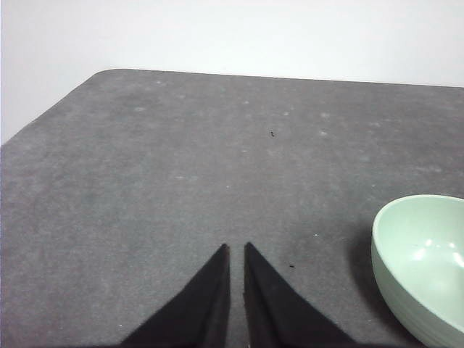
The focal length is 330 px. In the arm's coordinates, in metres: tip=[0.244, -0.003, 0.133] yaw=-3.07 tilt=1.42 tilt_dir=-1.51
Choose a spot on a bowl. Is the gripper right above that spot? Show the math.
Bowl: pixel (417, 230)
Where the gripper would land: below the picture
Gap right in the picture ≈ 0.148 m
Gap up in the picture ≈ 0.119 m
Picture right, in the arm's axes = (cos(yaw), sin(yaw)) = (cos(-3.07), sin(-3.07)) = (-0.997, -0.072)
Picture up, in the arm's axes = (-sin(yaw), cos(yaw)) = (0.072, -0.997)
Move = gap right × picture right + gap up × picture up = 0.148 × (-0.997, -0.072) + 0.119 × (0.072, -0.997) = (-0.139, -0.129) m
Goal = tip + move = (0.244, -0.003) + (-0.139, -0.129) = (0.105, -0.132) m
Distance to move = √((-0.139)² + (-0.129)²) = 0.190 m
Lined up (within 0.02 m)? 0.190 ≥ 0.02, so no
